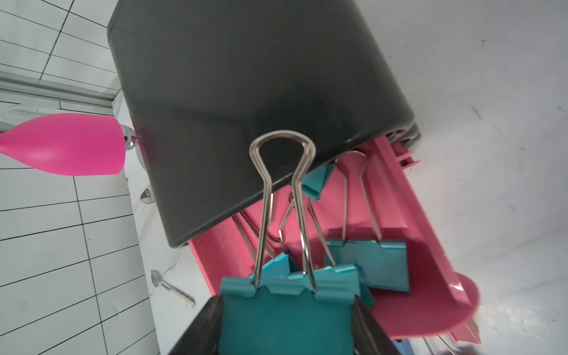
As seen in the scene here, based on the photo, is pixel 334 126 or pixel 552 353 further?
pixel 552 353

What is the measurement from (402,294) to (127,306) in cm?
68.3

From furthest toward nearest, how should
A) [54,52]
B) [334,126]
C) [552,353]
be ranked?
[54,52] → [552,353] → [334,126]

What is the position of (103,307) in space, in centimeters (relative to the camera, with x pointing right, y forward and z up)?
(-43.0, 53.4, -28.9)

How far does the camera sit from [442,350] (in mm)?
231

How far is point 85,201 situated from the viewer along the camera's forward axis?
0.555 meters

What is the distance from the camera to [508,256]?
0.654 feet

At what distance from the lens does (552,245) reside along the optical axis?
0.184 meters

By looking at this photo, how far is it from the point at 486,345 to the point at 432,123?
20.4 cm

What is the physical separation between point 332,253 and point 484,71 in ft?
0.683

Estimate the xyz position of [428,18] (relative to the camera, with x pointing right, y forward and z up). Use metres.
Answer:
(0.144, 0.224, 0.147)

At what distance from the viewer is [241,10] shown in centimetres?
12.3

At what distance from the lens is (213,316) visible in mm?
80

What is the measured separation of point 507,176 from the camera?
19.7 centimetres

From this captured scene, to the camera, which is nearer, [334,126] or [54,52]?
[334,126]

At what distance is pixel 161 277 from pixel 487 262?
592 mm

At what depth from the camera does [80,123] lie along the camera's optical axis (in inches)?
11.79

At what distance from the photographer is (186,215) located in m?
0.159

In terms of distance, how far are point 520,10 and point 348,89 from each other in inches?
8.42

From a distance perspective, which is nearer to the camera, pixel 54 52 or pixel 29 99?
pixel 54 52

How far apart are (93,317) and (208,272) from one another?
1.772 ft

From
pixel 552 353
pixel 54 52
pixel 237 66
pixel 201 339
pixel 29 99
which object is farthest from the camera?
pixel 29 99

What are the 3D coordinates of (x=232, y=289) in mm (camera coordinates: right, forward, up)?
(-19, 84, -39)
